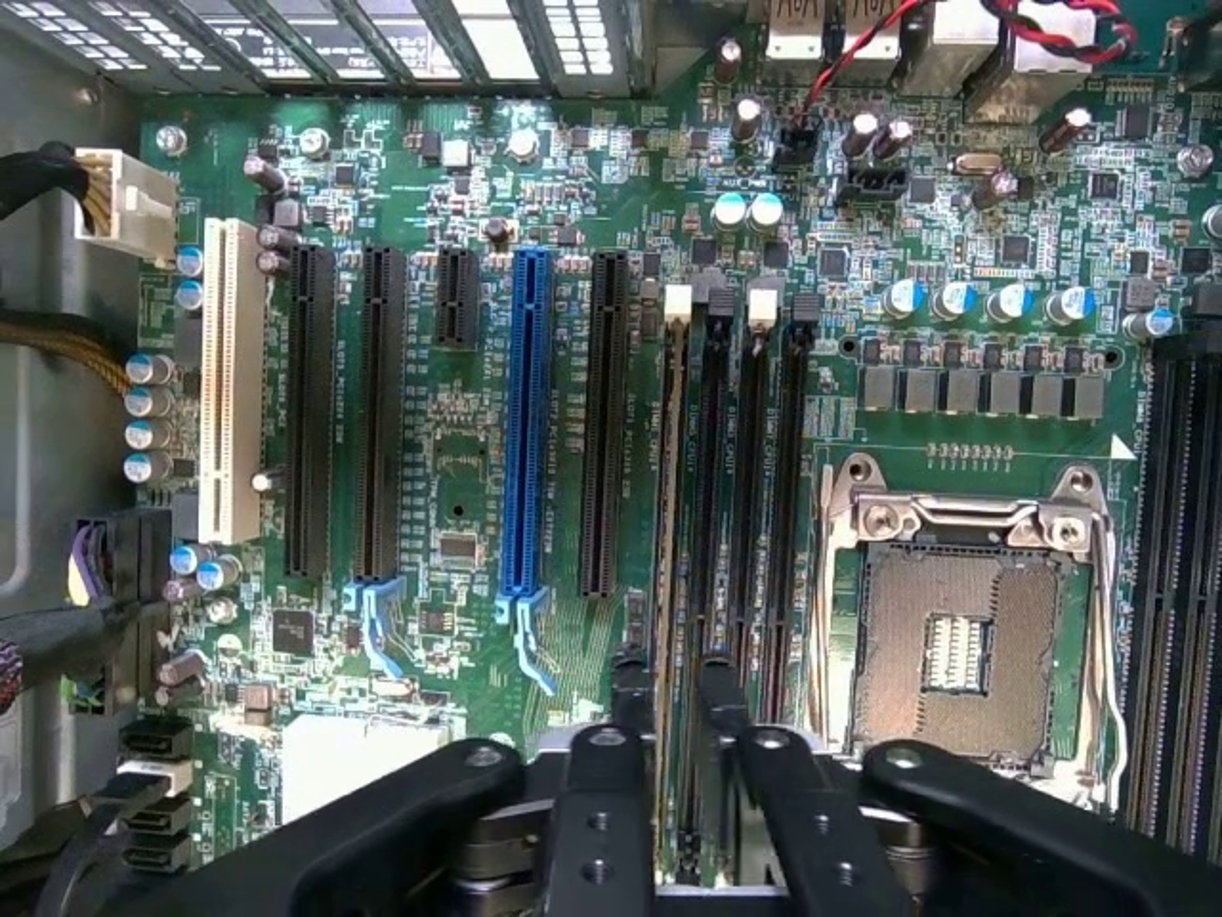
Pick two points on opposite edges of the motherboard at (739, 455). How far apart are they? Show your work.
Physical size ≈ 26.5 cm
Edge pixels: (168, 455), (1146, 455)
Size in pixels = 1146 - 168 = 978 px
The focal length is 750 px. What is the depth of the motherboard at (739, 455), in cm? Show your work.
Depth = focal length * physical size / size in pixels = 750 * 26.5 / 978 = 20.3 cm
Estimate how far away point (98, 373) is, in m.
0.206
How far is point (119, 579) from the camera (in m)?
0.195
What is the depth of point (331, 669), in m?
0.214
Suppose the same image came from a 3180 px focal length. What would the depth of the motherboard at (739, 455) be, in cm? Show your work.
Depth = focal length * physical size / size in pixels = 3180 * 26.5 / 978 = 86.2 cm
